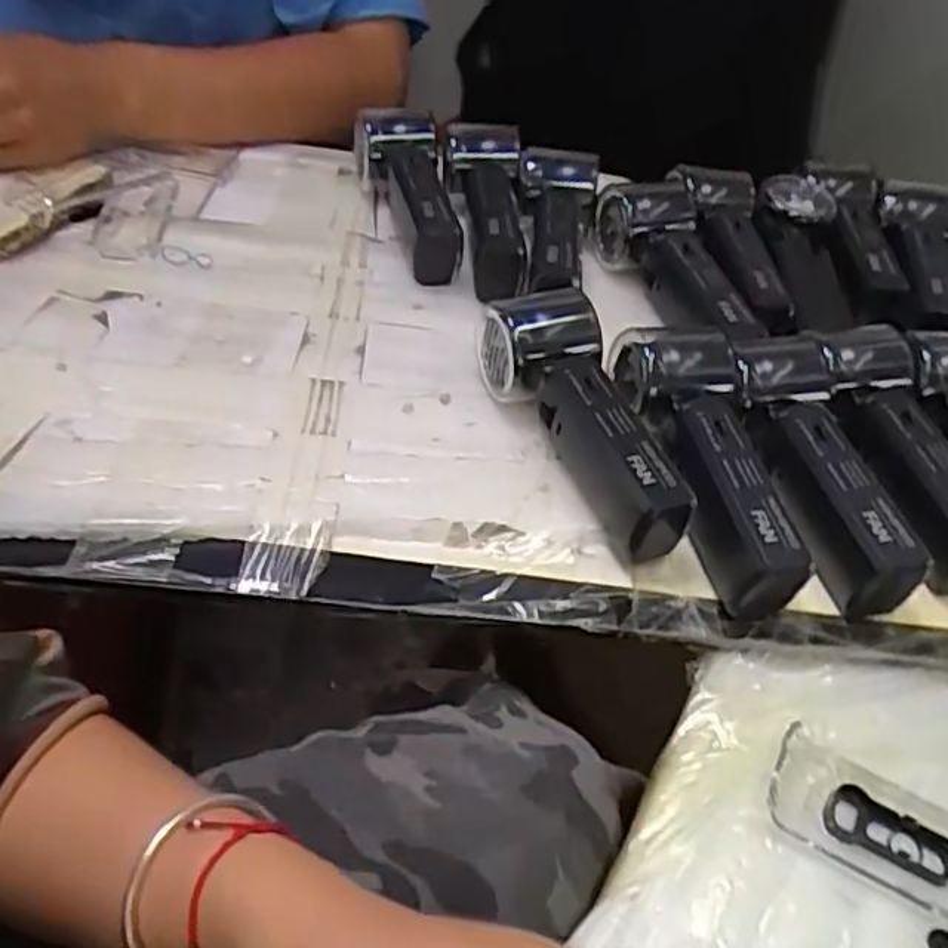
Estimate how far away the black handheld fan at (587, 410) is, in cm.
42.7
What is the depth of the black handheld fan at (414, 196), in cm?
55.7
